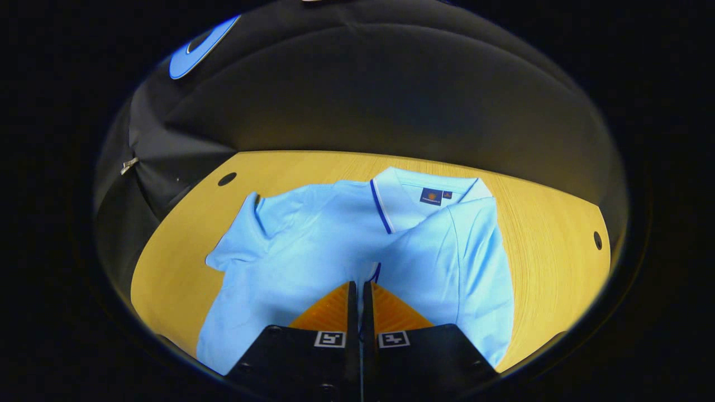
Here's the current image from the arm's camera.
<question>What's the spatial distance between the shirt near column 290, row 262 and the spot at pixel column 215, row 185? Tell me briefly.</question>
<answer>278 millimetres or so.</answer>
<question>the depth at the shirt near column 290, row 262? Tell me briefly.</question>
<answer>167 millimetres or so.</answer>
<question>From the camera's viewpoint, is the spot at pixel column 458, row 300 closer in than the spot at pixel column 289, row 87?</question>
<answer>Yes.</answer>
<question>How far back from the lens is the spot at pixel column 481, row 144? Tell me briefly.</question>
<answer>Approximately 197 millimetres.</answer>
